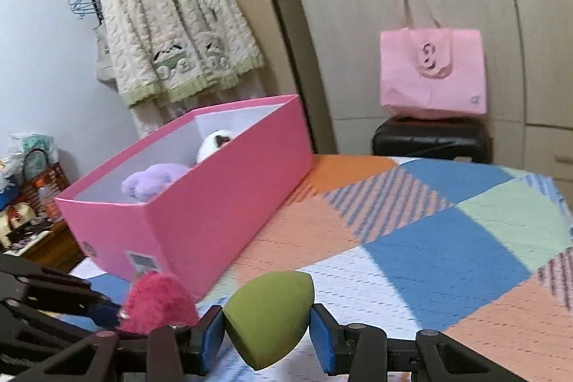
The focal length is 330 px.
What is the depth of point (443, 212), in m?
0.313
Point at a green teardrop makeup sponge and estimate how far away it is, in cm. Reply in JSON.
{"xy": [267, 314], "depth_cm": 13.8}
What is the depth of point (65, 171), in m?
1.355
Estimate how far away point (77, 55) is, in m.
1.225
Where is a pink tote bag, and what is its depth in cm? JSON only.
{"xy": [431, 68], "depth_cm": 75.6}
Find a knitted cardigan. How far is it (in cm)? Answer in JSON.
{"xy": [178, 32], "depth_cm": 94.0}
